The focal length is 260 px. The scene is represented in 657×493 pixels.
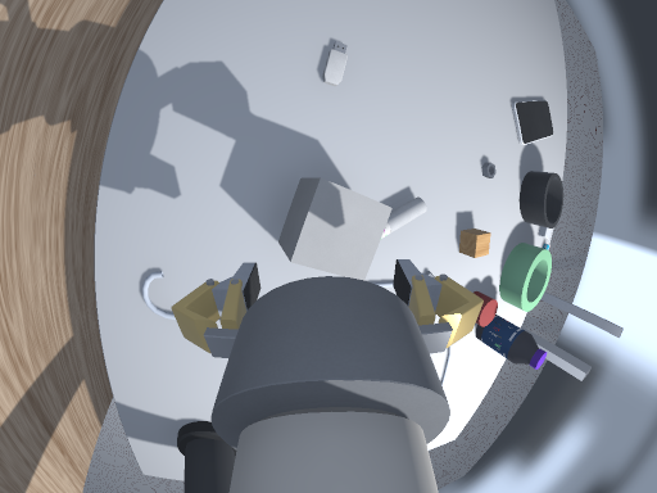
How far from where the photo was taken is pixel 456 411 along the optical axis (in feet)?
1.461

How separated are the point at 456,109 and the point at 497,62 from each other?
5.86 inches

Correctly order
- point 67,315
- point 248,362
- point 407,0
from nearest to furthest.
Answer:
point 248,362 → point 407,0 → point 67,315

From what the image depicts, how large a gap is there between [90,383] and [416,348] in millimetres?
547

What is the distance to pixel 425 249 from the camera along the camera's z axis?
294 millimetres

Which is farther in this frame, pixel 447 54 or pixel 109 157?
pixel 447 54

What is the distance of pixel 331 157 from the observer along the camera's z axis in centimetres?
23.3

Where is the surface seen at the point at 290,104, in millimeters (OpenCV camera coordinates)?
(-34, -126, 208)

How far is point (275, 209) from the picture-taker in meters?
0.228

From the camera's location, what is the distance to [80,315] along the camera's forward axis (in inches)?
10.96

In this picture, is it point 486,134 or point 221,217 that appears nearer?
point 221,217

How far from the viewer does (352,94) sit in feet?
0.730

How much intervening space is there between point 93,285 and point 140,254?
0.919ft

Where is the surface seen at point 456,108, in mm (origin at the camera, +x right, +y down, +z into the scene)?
(155, -168, 263)

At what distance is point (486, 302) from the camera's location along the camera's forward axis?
316 mm

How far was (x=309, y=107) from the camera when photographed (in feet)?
0.702

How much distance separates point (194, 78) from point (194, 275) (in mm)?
176
